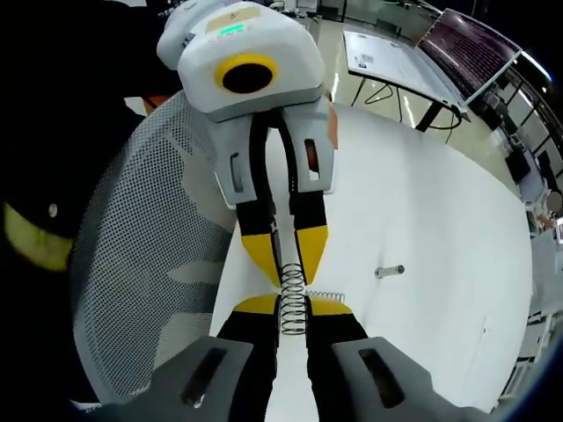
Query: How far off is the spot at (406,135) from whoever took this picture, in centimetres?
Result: 35.2
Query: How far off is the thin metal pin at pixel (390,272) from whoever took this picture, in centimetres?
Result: 20.4
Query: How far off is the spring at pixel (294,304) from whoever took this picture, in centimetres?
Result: 11.6
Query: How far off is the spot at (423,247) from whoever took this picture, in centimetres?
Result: 25.6
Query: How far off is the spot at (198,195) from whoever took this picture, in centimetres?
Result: 23.2
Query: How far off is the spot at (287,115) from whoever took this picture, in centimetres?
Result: 10.9
